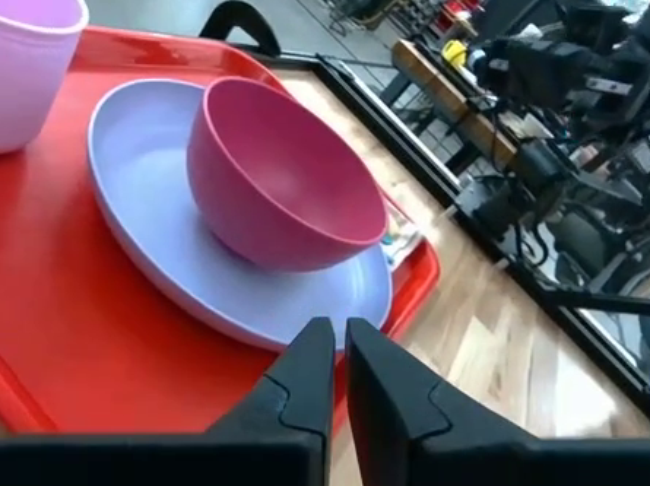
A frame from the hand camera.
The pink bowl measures 12.2 centimetres across.
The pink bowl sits 37.1 centimetres from the camera.
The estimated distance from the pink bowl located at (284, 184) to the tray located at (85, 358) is 20.2 centimetres.
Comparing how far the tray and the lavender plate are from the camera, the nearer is the tray.
